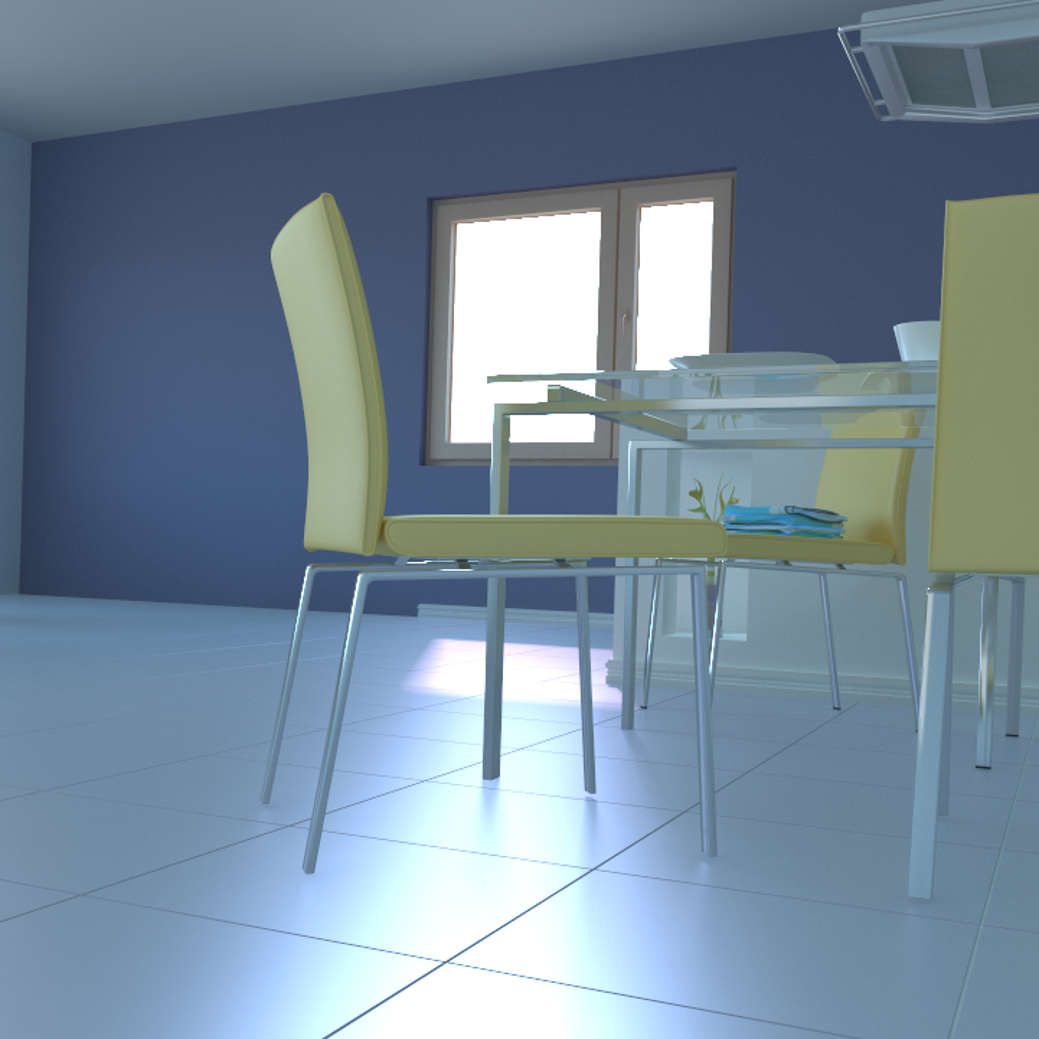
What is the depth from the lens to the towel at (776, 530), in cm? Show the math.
Edges: (726, 529), (845, 533)
Physical size parallel to the image plane ≈ 24.5 cm
Size in the image = sqrt((845 - 726)^2 + (533 - 529)^2) = 119 px
Focal length ≈ 1280 px
Depth = focal length * physical size / size in the image = 1280 * 24.5 / 119 = 263.5 cm
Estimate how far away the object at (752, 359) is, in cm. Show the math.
Edges: (670, 362), (828, 358)
Physical size parallel to the image plane ≈ 22.4 cm
Size in the image = sqrt((828 - 670)^2 + (362 - 358)^2) = 158 px
Depth = focal length * physical size / size in the image = 1280 * 22.4 / 158 = 181.5 cm
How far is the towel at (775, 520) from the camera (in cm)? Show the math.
Edges: (720, 520), (843, 522)
Physical size parallel to the image plane ≈ 25.4 cm
Size in the image = sqrt((843 - 720)^2 + (522 - 520)^2) = 123 px
Depth = focal length * physical size / size in the image = 1280 * 25.4 / 123 = 264.3 cm
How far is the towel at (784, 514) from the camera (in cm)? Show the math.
Edges: (723, 513), (845, 517)
Physical size parallel to the image plane ≈ 25.1 cm
Size in the image = sqrt((845 - 723)^2 + (517 - 513)^2) = 122 px
Depth = focal length * physical size / size in the image = 1280 * 25.1 / 122 = 263.3 cm
